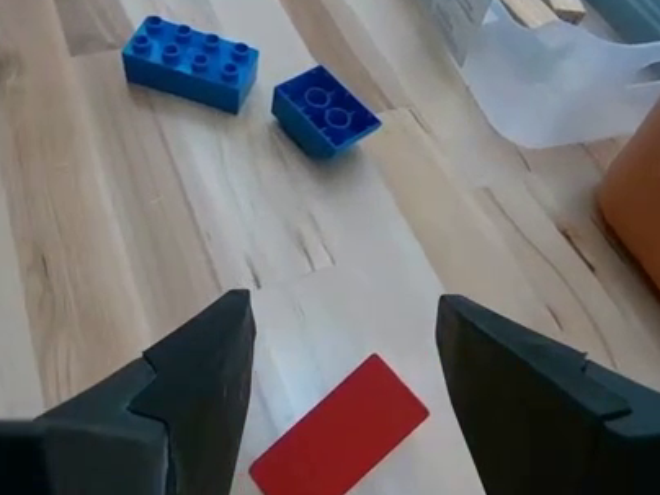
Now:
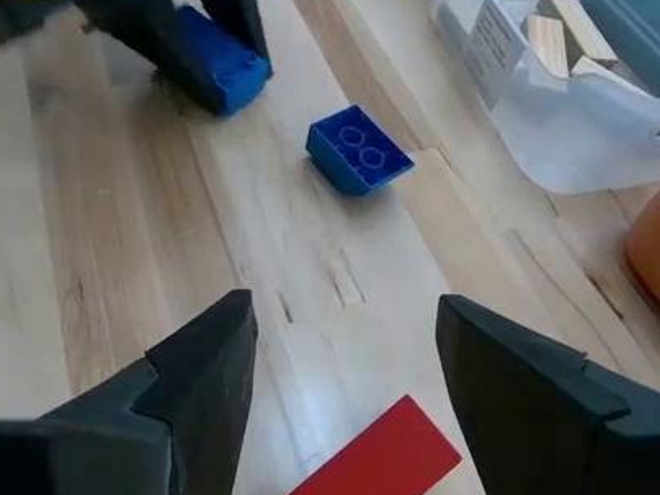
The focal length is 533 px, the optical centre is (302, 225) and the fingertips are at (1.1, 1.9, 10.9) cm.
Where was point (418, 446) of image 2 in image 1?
[386, 403]
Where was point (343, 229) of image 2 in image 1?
[312, 192]
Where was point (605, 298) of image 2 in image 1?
[577, 251]
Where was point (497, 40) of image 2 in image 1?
out of view
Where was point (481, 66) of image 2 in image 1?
[450, 21]
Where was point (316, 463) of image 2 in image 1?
[286, 424]
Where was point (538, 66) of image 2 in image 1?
[506, 19]
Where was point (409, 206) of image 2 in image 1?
[379, 166]
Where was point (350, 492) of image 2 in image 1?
[319, 451]
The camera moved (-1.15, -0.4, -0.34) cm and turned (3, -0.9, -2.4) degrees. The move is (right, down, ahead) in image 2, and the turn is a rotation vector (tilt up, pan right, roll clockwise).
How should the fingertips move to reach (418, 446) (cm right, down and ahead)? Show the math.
In image 1: (386, 403)
Lens distortion: small
Corrected for the turn = (386, 403) rotated by (-3, 0.9, 2.4) degrees = (388, 439)
Shift in x = 388 − 418 = -30 px
Pixels from centre = 388 − 302 = 86 px
Depth = (focal length × move right − pixels from centre × move ahead) ÷ shift = (533 × (-1.15) − 86 × (-0.34)) ÷ (-30) = (-612.95 − (-29.24)) ÷ (-30) = -583.71 ÷ (-30) = 19.5 cm
Right of the camera = (x − centre x) × depth ÷ focal length = (418 − 302) × 19.5 ÷ 533 = 4.2 cm
Down from the camera = (y − centre y) × depth ÷ focal length = (446 − 225) × 19.5 ÷ 533 = 8.1 cm
Offset = (right, down, depth) − fingertips = (4.2, 8.1, 19.5) − (1.1, 1.9, 10.9) = (3.1, 6.2, 8.6) cm
Between the fingers? no
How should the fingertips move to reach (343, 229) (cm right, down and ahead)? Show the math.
In image 1: (312, 192)
Lens distortion: small
Corrected for the turn = (312, 192) rotated by (-3, 0.9, 2.4) degrees = (321, 221)
Shift in x = 321 − 343 = -22 px
Pixels from centre = 321 − 302 = 19 px
Depth = (focal length × move right − pixels from centre × move ahead) ÷ shift = (533 × (-1.15) − 19 × (-0.34)) ÷ (-22) = (-612.95 − (-6.46)) ÷ (-22) = -606.49 ÷ (-22) = 27.6 cm
Right of the camera = (x − centre x) × depth ÷ focal length = (343 − 302) × 27.6 ÷ 533 = 2.1 cm
Down from the camera = (y − centre y) × depth ÷ focal length = (229 − 225) × 27.6 ÷ 533 = 0.2 cm
Offset = (right, down, depth) − fingertips = (2.1, 0.2, 27.6) − (1.1, 1.9, 10.9) = (1.0, -1.7, 16.7) cm
Between the fingers? no
